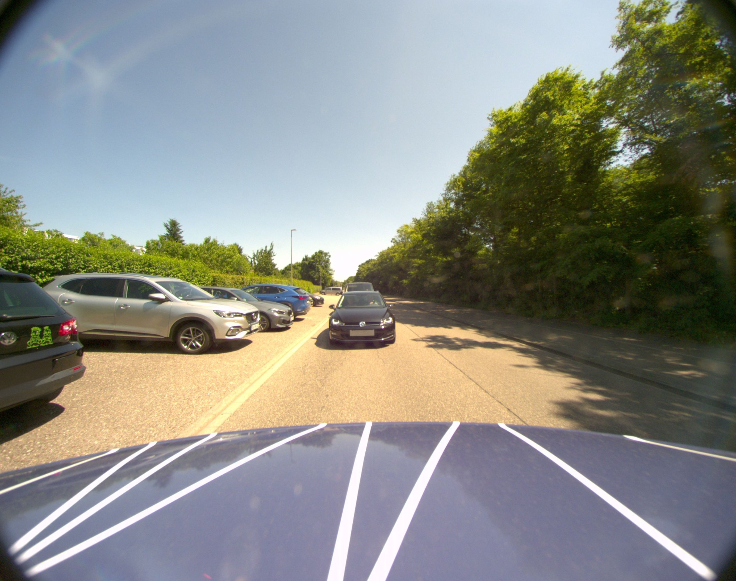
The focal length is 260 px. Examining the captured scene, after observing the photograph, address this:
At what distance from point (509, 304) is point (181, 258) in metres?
21.9

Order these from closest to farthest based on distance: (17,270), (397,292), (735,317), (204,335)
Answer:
(204,335) < (17,270) < (735,317) < (397,292)

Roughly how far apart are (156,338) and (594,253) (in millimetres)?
13009

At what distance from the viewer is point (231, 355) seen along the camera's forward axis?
6077 millimetres

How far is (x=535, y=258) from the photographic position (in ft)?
44.6

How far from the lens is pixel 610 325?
974 cm

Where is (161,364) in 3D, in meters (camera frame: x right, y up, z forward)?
(-4.24, -1.45, 5.27)

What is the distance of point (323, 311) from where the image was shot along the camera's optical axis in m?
18.2

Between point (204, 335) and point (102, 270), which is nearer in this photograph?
point (204, 335)

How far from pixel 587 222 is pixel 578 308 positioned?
3967 mm

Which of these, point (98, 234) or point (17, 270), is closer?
point (17, 270)

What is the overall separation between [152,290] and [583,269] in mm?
14039

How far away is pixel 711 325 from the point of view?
7.94m

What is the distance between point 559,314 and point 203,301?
51.3 ft

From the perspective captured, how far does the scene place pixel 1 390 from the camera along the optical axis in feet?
7.39

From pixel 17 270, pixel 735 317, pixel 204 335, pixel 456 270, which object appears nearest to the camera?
pixel 204 335

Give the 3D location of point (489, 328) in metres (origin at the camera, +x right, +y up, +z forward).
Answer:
(5.11, -1.47, 11.00)

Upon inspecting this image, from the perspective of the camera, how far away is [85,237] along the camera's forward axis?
33.5 meters

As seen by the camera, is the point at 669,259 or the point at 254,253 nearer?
the point at 669,259

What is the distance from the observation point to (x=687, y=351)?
22.0 ft

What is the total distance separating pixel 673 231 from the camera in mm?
7979

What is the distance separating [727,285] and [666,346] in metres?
2.68

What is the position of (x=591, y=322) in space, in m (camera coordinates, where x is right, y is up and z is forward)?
(9.59, -1.26, 11.19)
